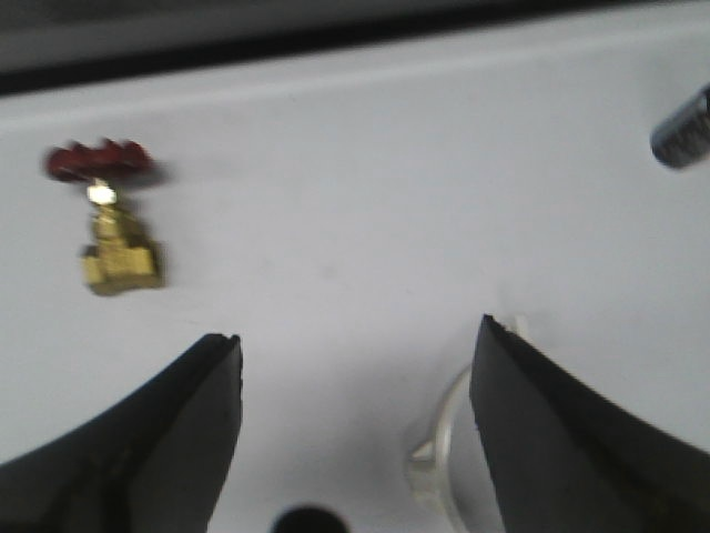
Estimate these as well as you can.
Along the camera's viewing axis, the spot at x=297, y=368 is 0.288 m out.
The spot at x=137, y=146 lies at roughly 0.270 m from the camera.
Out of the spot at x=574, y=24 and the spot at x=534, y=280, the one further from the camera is the spot at x=574, y=24.
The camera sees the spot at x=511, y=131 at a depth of 0.334 m.
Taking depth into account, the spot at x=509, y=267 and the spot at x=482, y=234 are 0.024 m apart.
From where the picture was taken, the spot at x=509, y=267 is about 0.310 m away.
